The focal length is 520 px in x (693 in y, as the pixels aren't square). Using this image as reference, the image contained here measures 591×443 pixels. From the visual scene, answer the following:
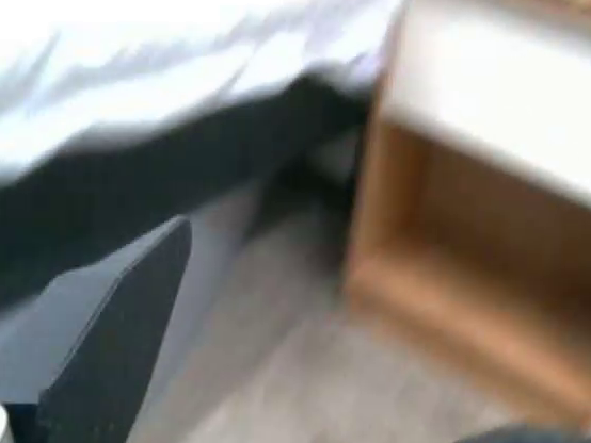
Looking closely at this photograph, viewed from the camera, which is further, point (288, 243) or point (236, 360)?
point (288, 243)

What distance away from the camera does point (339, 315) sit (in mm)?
653

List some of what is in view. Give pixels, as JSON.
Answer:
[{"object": "wooden nightstand", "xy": [527, 229]}]

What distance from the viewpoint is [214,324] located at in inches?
23.98

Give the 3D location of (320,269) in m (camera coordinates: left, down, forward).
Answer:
(-0.036, 0.049, 0.713)

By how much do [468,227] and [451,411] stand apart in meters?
0.306

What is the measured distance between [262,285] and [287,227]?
0.402ft

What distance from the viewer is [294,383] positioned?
572mm

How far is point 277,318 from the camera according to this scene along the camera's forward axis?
0.631m

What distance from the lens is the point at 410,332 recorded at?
657 mm

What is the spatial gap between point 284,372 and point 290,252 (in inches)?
6.79

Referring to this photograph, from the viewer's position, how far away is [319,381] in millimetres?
576

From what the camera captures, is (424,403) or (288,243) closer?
(424,403)

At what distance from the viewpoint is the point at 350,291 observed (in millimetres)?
685

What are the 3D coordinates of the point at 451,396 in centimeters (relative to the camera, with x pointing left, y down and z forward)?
(-18.2, 15.3, 59.1)

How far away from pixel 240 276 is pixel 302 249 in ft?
0.340

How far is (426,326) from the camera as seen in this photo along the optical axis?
2.203ft
